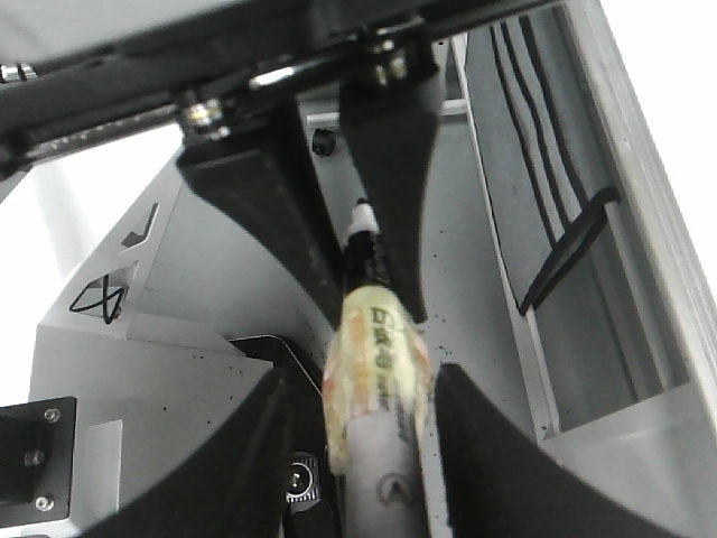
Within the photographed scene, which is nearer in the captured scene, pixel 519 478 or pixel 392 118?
pixel 519 478

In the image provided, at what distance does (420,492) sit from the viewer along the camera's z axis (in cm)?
9.7

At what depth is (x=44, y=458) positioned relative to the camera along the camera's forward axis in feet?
1.242

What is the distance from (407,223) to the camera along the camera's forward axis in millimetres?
132

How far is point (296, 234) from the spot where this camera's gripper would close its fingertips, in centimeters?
4.3

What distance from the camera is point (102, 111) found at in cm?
12.0

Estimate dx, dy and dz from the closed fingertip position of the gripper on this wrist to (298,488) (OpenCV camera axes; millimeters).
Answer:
(-98, 318, 720)

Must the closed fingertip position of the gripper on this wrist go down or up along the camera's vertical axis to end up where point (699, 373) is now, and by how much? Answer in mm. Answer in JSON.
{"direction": "down", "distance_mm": 21}

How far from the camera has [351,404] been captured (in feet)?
0.373

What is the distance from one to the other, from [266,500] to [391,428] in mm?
27

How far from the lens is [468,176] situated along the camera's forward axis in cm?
122.1

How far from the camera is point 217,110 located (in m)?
0.113

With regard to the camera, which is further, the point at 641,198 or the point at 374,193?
the point at 641,198

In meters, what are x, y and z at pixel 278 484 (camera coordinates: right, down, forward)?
(-0.015, 0.041, 0.100)

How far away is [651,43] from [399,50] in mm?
255

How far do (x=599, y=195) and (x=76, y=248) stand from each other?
41.2 centimetres

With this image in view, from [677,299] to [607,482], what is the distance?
0.278m

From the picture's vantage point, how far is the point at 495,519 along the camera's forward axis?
0.071 meters

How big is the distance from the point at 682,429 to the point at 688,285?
12.8 centimetres

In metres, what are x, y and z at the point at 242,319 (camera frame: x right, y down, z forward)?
(-0.254, 0.132, 1.156)

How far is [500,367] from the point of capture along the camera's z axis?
104.9cm

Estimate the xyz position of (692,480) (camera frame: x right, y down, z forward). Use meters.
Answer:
(0.205, 0.138, 0.343)

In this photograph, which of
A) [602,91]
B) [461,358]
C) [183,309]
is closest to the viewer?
[602,91]

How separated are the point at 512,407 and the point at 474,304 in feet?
0.681

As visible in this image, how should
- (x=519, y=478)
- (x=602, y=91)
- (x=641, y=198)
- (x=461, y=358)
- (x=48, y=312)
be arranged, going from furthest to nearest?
(x=461, y=358)
(x=48, y=312)
(x=602, y=91)
(x=641, y=198)
(x=519, y=478)

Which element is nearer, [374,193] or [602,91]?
[374,193]

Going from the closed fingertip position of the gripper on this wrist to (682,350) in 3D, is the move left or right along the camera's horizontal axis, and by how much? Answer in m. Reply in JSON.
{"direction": "right", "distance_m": 0.150}
